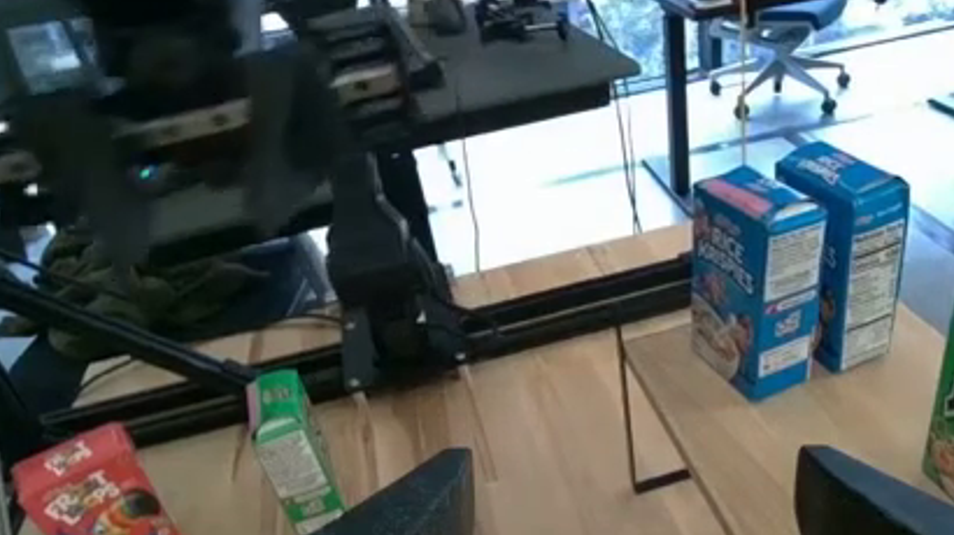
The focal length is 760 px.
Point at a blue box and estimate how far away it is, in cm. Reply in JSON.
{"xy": [862, 194], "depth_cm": 40.9}
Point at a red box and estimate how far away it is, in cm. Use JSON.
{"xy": [84, 494], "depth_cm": 54.3}
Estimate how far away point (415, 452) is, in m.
0.690
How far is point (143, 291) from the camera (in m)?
1.396
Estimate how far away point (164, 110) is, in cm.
30.9
